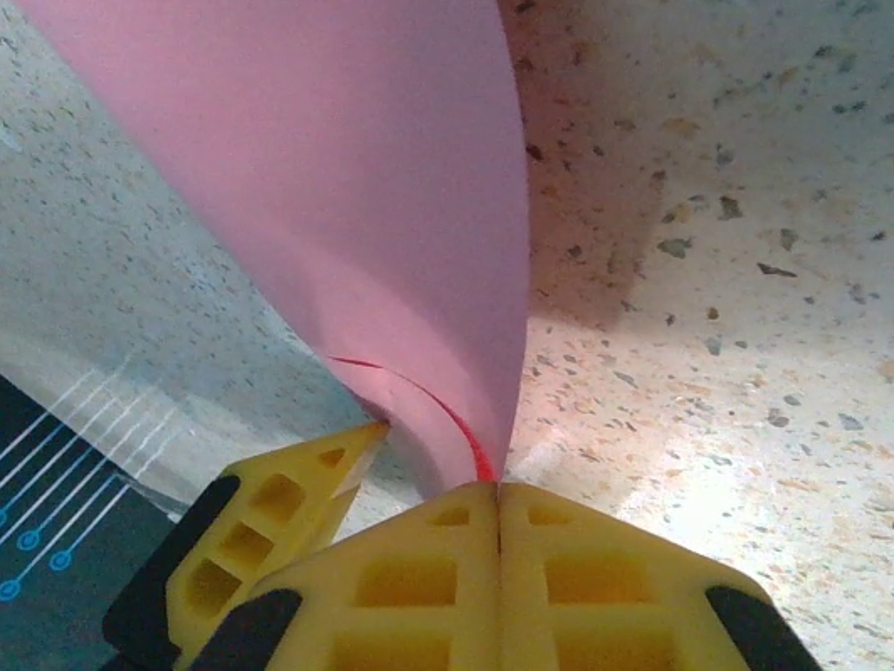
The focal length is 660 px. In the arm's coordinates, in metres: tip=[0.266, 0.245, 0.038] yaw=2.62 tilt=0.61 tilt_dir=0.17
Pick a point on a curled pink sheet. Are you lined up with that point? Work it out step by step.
Curled pink sheet: at (284, 24)
Where the gripper would land if lowered straight down: (585, 363)
Gap right in the image ≈ -0.046 m
Gap up in the image ≈ 0.051 m
Image right, in the arm's axes = (cos(yaw), sin(yaw)) = (cos(2.62), sin(2.62)) = (-0.867, 0.498)
Image up, in the arm's axes = (-sin(yaw), cos(yaw)) = (-0.498, -0.867)
Move = gap right * image right + gap up * image up = -0.046 * (-0.867, 0.498) + 0.051 * (-0.498, -0.867) = (0.014, -0.067) m
Target = tip + move = (0.266, 0.245) + (0.014, -0.067) = (0.280, 0.178) m
Length of the move = sqrt(0.014^2 + (-0.067)^2) = 0.068 m
Lined up (within 0.02 m)? 0.068 >= 0.02, so no
